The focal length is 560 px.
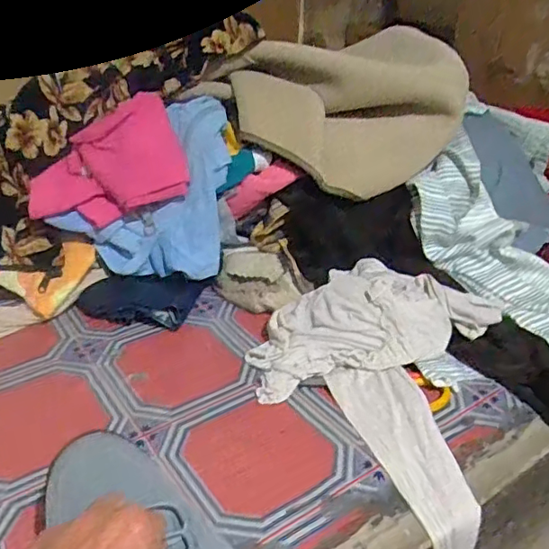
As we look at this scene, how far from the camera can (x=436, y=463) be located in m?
0.53

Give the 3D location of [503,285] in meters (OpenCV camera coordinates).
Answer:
(0.308, 0.015, 0.754)

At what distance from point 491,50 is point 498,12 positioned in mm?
87

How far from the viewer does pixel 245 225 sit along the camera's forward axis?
0.79 metres

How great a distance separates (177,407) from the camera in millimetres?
599

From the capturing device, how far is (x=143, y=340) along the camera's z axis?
697 mm

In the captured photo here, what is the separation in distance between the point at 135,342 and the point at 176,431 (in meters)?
0.16

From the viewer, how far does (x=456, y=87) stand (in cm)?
78.1

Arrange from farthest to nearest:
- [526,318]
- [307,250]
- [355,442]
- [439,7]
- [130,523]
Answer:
[439,7], [307,250], [526,318], [355,442], [130,523]

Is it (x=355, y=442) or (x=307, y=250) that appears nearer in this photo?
(x=355, y=442)

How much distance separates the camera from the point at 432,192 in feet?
2.54

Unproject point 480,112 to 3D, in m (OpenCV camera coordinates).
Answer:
(0.323, -0.253, 0.879)

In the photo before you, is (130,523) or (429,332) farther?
(429,332)

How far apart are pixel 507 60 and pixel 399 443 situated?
1144mm

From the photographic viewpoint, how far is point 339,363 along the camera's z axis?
64.8cm

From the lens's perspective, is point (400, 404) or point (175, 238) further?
point (175, 238)

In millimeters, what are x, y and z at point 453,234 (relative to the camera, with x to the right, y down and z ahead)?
(247, -55, 776)

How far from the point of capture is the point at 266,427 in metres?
0.58

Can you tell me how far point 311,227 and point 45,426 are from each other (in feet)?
1.43

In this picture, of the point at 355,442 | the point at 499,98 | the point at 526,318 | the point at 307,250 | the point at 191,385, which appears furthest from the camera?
the point at 499,98

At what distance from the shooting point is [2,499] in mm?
495

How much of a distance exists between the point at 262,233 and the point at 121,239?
0.19 metres

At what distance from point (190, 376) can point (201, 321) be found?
109 millimetres
